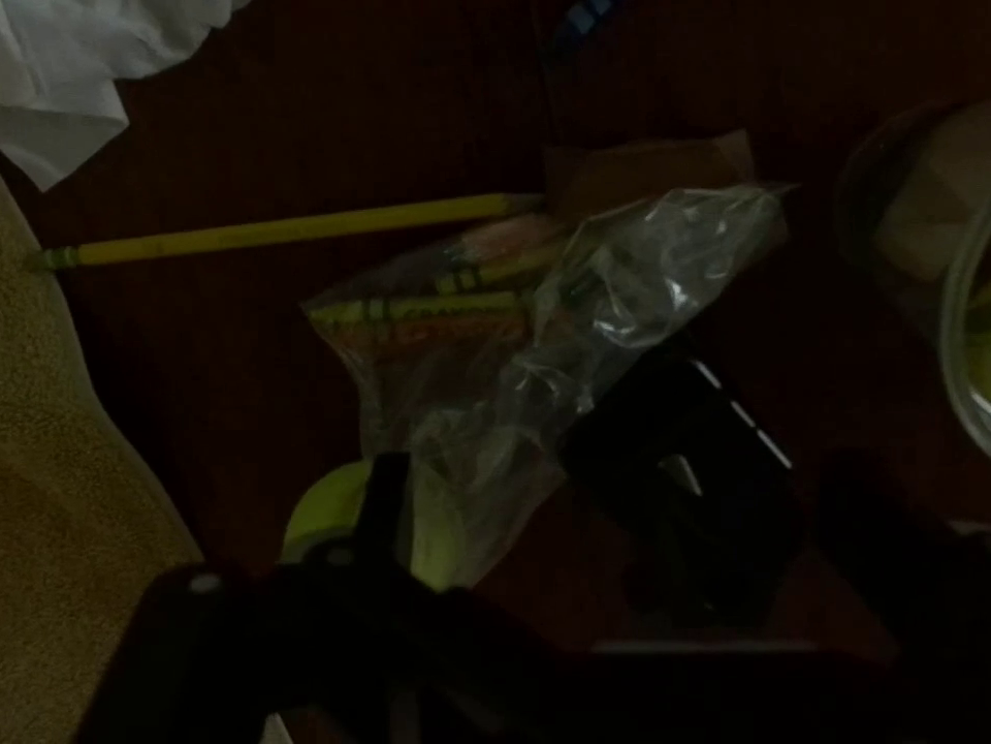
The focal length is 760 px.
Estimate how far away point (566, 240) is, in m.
0.23
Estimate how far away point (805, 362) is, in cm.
27.2
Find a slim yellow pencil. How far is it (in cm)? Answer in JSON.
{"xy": [493, 205], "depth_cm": 24.8}
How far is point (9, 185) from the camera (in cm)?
25.0
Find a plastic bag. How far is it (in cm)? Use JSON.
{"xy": [493, 329], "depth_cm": 22.6}
